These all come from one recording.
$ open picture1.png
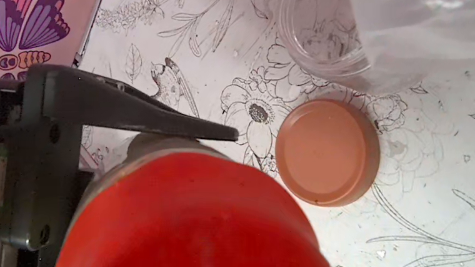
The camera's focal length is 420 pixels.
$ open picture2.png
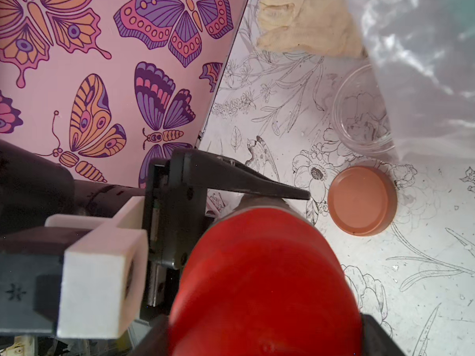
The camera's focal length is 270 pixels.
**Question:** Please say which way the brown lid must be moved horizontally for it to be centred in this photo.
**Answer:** Left

